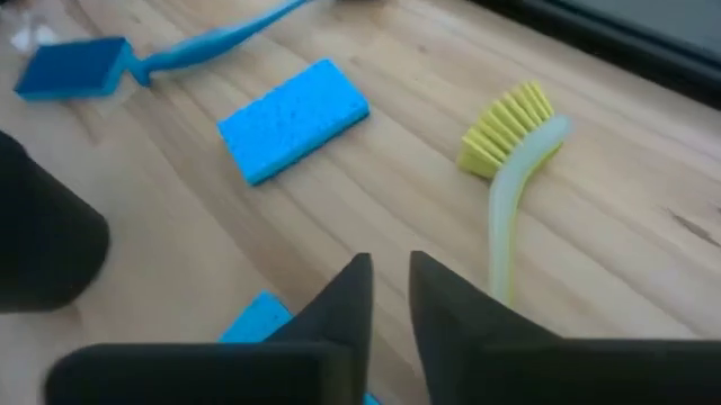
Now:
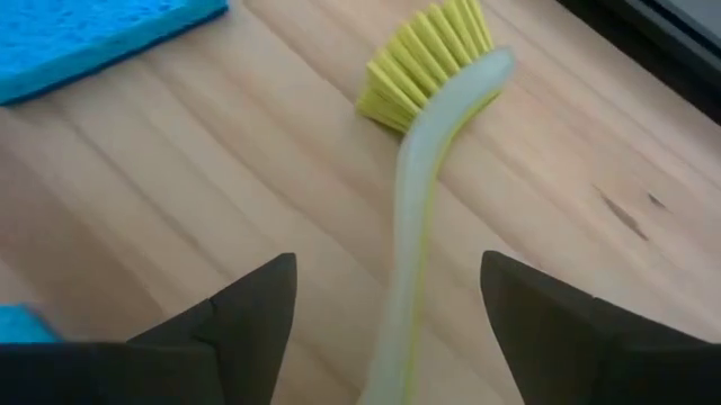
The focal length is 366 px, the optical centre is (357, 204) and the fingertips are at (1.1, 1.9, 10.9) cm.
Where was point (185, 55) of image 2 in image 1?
[345, 146]
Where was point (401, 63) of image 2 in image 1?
[486, 134]
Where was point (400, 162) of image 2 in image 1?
[490, 198]
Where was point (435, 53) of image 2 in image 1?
[509, 125]
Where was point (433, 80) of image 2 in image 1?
[508, 143]
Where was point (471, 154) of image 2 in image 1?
[546, 189]
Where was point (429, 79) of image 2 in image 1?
[506, 142]
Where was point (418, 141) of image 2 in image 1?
[502, 183]
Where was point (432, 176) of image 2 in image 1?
[514, 205]
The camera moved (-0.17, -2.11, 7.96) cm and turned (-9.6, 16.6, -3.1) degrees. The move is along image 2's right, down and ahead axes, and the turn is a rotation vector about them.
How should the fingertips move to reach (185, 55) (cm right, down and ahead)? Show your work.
In image 1: (345, 146)
Lens distortion: small
Corrected for the turn = (345, 146) rotated by (9.6, -16.6, 3.1) degrees = (237, 72)
Shift in x = 237 - 185 = 52 px
Pixels from centre = 237 - 357 = -120 px
Depth = (focal length × move right - pixels from centre × move ahead) / shift = (366 × (-0.17) - (-120) × 7.96) / 52 = (-62.22 - (-955.2)) / 52 = 892.98 / 52 = 17.2 cm
Right of the camera ≈ -8.2 cm
Down from the camera ≈ -7.1 cm
Offset = (right, down, depth) - fingertips = (-8.2, -7.1, 17.2) - (1.1, 1.9, 10.9) = (-9.3, -9.0, 6.3) cm
Between the fingers? no
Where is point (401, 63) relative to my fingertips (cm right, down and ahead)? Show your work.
In image 1: (486, 134)
Lens distortion: small
Corrected for the turn = (486, 134) rotated by (9.6, -16.6, 3.1) degrees = (383, 78)
Shift in x = 383 - 401 = -18 px
Pixels from centre = 383 - 357 = 26 px
Depth = (focal length × move right - pixels from centre × move ahead) / shift = (366 × (-0.17) - 26 × 7.96) / (-18) = (-62.22 - 206.96) / (-18) = -269.18 / (-18) = 15.0 cm
Right of the camera = (x - centre x) × depth / focal length = (401 - 357) × 15.0 / 366 = 1.8 cm
Down from the camera = (y - centre y) × depth / focal length = (63 - 204) × 15.0 / 366 = -5.8 cm
Offset = (right, down, depth) - fingertips = (1.8, -5.8, 15.0) - (1.1, 1.9, 10.9) = (0.7, -7.7, 4.1) cm
Between the fingers? no
